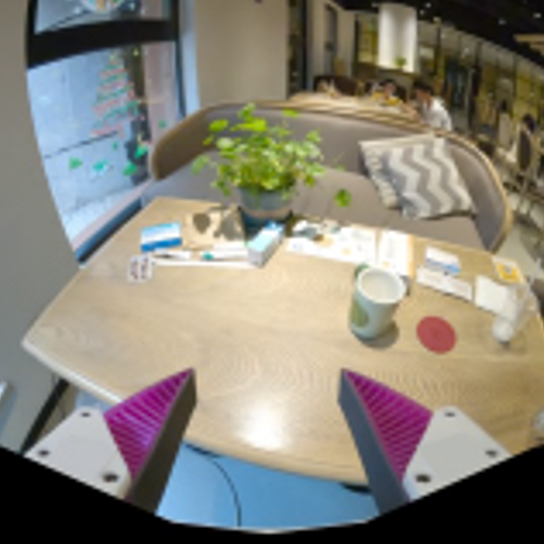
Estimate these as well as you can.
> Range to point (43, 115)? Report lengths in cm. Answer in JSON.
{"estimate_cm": 82.7}
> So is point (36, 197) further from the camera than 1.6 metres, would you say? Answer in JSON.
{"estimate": false}
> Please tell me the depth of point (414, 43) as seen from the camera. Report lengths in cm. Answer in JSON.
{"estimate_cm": 340.2}
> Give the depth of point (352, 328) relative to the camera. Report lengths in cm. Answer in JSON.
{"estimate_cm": 52.7}
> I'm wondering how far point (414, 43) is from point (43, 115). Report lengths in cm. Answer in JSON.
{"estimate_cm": 523.0}
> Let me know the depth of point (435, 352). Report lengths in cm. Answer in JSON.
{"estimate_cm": 48.3}
